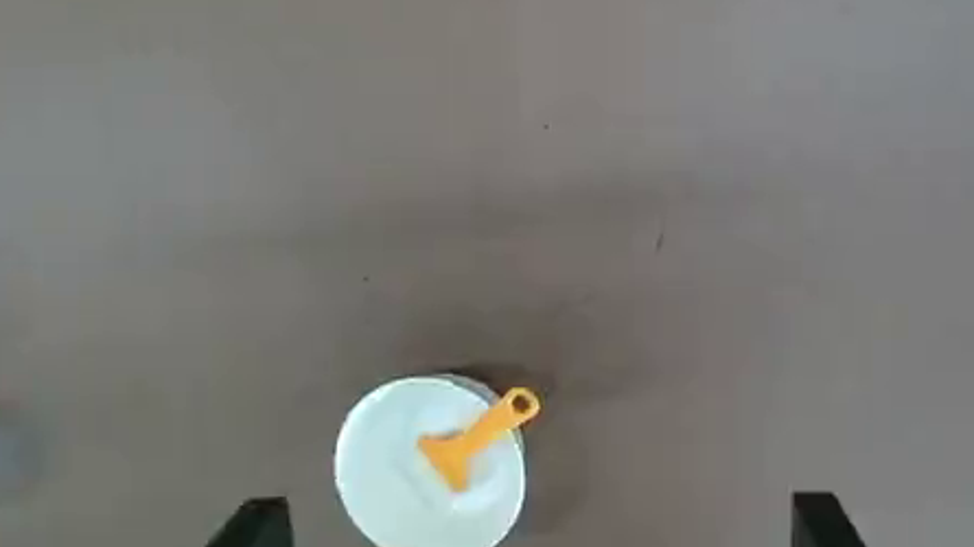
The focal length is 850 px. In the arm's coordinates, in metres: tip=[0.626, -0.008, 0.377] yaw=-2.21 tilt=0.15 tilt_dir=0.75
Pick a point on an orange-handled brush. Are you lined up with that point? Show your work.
Orange-handled brush: pixel (478, 432)
Spot straight below the gripper: (671, 237)
Offset right in the picture ≈ -0.114 m
Offset up in the picture ≈ -0.115 m
Picture right, in the arm's axes = (cos(yaw), sin(yaw)) = (cos(-2.21), sin(-2.21)) = (-0.597, -0.803)
Picture up, in the arm's axes = (-sin(yaw), cos(yaw)) = (0.803, -0.597)
Move = offset right · picture right + offset up · picture up = -0.114 · (-0.597, -0.803) + (-0.115) · (0.803, -0.597) = (-0.024, 0.160) m
Goal = tip + move = (0.626, -0.008) + (-0.024, 0.160) = (0.602, 0.152) m
Length of the move = √((-0.024)² + 0.160²) = 0.162 m
Lined up (within 0.02 m)? 0.162 ≥ 0.02, so no
